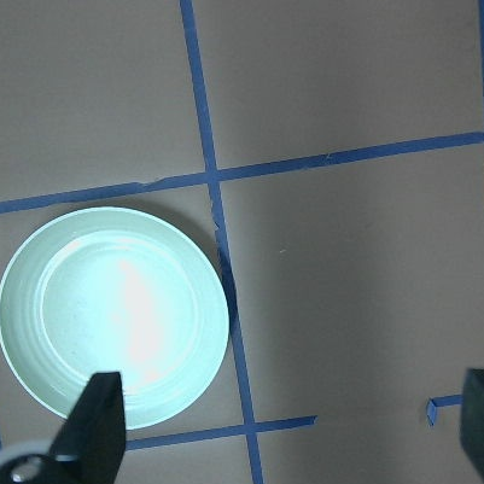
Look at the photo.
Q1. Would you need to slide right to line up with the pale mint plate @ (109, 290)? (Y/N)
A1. N

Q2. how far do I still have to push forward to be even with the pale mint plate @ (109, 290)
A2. 325 mm

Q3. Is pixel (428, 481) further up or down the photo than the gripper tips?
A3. down

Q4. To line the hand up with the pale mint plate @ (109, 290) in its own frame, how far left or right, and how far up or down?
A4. left: 143 mm, then down: 66 mm

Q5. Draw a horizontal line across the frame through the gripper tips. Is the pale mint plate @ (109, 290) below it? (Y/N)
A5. N

